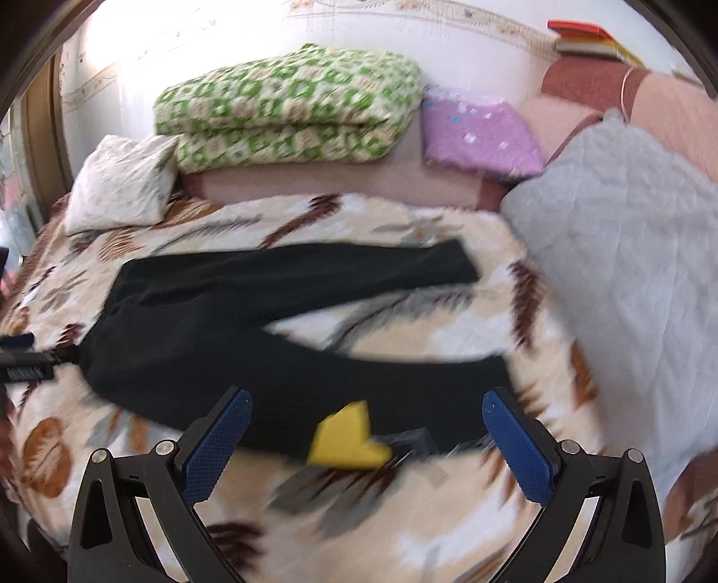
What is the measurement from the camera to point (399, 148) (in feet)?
1.58

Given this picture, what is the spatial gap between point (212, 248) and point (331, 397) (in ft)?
1.09

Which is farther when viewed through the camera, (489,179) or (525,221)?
(489,179)

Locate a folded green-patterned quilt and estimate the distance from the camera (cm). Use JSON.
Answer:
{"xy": [287, 107], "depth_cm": 34.0}

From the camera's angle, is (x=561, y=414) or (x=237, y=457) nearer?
(x=237, y=457)

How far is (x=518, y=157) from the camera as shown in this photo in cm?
43.5

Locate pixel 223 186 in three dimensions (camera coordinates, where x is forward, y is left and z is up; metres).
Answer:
(0.518, 0.321, 0.275)

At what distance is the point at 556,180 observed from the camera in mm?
380

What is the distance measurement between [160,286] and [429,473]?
399 mm

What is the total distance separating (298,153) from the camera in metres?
0.44

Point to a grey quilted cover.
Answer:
(628, 250)

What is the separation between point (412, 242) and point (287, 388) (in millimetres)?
311

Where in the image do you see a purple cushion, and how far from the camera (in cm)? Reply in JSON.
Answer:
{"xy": [480, 134], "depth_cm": 45.9}

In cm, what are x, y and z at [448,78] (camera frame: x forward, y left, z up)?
(56.3, -23.9, 66.2)

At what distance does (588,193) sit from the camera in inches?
12.41

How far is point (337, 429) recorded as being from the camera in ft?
0.73

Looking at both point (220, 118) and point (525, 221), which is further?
point (525, 221)

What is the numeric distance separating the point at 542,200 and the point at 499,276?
182 mm

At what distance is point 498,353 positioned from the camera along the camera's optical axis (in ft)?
0.95

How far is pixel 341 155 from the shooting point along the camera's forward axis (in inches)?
17.59

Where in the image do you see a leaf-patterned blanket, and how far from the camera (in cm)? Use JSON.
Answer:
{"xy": [404, 515], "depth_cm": 17.2}
